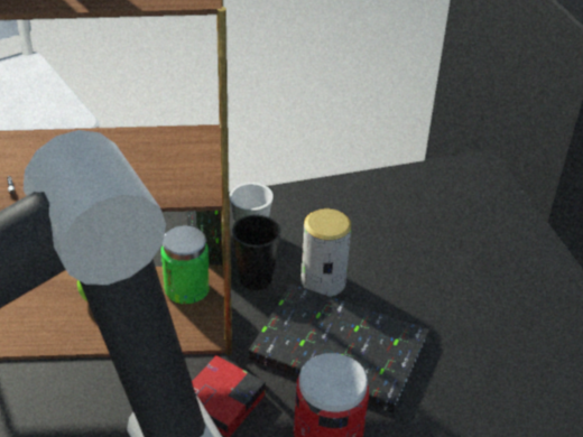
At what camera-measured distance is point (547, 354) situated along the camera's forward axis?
1302mm

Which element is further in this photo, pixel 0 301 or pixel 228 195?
pixel 228 195

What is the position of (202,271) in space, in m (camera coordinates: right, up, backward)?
(-0.127, -0.076, -1.308)

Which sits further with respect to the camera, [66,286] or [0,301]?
[66,286]

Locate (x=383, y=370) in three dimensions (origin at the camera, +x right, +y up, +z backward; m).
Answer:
(0.124, -0.204, -1.244)

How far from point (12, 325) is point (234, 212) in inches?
14.62

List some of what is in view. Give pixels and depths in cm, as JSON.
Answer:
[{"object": "box", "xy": [228, 393], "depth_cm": 119.3}, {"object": "jar", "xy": [185, 265], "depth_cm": 128.3}, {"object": "book", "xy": [344, 333], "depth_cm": 129.2}]

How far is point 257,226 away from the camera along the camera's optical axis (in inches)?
53.81

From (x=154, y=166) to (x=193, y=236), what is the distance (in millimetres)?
169

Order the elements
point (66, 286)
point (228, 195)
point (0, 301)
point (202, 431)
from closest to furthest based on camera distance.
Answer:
point (0, 301) < point (202, 431) < point (228, 195) < point (66, 286)

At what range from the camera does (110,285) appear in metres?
0.775

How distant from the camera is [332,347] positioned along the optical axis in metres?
1.270

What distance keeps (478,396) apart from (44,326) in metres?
0.609

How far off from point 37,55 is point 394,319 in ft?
4.645

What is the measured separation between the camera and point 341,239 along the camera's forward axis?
51.10 inches

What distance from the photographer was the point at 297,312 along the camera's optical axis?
4.329 feet

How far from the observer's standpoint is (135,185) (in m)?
0.722

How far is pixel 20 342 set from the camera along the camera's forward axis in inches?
50.11
